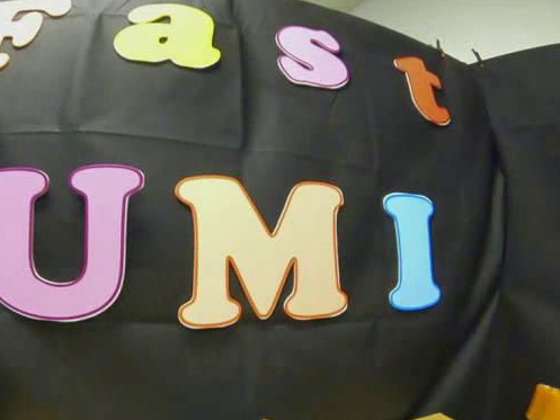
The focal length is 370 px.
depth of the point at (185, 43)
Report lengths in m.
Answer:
0.719
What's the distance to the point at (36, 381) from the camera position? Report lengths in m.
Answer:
0.459
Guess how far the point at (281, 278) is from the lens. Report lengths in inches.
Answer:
25.4
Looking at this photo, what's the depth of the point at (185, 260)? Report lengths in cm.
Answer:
58.9
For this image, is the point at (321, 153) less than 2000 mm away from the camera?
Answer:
Yes.
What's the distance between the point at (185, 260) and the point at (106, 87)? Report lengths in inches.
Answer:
16.4
